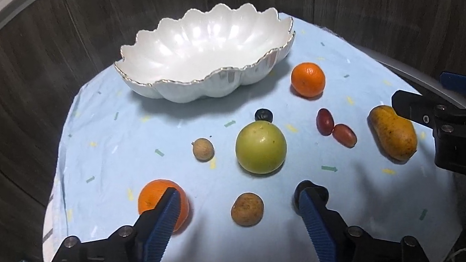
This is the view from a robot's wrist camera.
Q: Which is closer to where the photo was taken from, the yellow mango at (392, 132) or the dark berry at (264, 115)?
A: That would be the yellow mango.
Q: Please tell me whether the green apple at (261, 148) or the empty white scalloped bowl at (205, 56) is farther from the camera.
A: That would be the empty white scalloped bowl.
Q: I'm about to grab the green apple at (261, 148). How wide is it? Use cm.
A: Around 4.6 cm, I'd say.
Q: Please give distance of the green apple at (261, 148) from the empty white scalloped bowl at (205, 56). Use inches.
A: It's about 9.9 in.
